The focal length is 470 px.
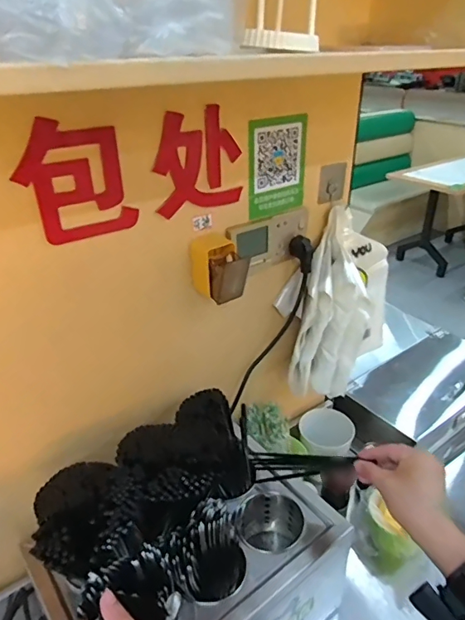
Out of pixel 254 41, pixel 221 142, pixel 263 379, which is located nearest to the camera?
pixel 254 41

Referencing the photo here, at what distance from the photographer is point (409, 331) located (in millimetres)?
1395

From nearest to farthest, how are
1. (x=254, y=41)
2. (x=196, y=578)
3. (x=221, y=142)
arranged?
(x=254, y=41) → (x=196, y=578) → (x=221, y=142)

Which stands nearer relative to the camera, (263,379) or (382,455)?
(382,455)

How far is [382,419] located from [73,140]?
33.72 inches

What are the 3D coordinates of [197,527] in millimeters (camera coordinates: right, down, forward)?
(-46, 288, 617)

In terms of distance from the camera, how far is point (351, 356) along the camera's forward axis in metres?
0.905

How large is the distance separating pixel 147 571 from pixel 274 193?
572mm

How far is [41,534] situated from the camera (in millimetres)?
548

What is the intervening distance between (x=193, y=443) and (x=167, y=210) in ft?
1.091

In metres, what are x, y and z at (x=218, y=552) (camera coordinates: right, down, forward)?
(-0.020, 0.344, 0.661)

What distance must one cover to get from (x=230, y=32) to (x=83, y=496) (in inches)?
21.11

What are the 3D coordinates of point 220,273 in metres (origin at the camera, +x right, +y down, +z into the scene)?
(-0.016, -0.053, 0.674)

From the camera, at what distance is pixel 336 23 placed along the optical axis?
0.691m

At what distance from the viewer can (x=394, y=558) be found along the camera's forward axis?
0.838 meters

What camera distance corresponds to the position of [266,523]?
30.23 inches

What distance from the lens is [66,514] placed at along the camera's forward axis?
56.7 cm

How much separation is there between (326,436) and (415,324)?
1.944ft

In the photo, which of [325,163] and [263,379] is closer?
[325,163]

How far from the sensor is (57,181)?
0.546 metres

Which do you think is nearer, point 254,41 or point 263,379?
point 254,41

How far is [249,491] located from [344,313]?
344mm

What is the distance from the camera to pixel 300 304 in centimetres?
86.7
